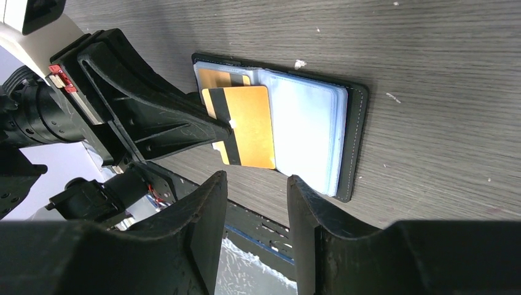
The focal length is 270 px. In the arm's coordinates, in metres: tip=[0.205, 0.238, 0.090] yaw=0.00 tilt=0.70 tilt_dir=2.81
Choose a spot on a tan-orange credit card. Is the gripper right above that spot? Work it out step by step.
Tan-orange credit card: at (238, 104)
Spot straight below the gripper: (316, 126)
Gap right in the image ≈ -0.067 m
Gap up in the image ≈ -0.001 m
Image right, in the arm's axes = (cos(yaw), sin(yaw)) = (cos(0.00), sin(0.00)) = (1.000, 0.000)
Image up, in the arm's axes = (-sin(yaw), cos(yaw)) = (0.000, 1.000)
Move = gap right · image right + gap up · image up = -0.067 · (1.000, 0.000) + (-0.001) · (0.000, 1.000) = (-0.067, -0.001) m
Goal = tip + move = (0.205, 0.238) + (-0.067, -0.001) = (0.138, 0.237) m
Length of the move = √((-0.067)² + (-0.001)²) = 0.067 m
Lined up (within 0.02 m)? 0.067 ≥ 0.02, so no
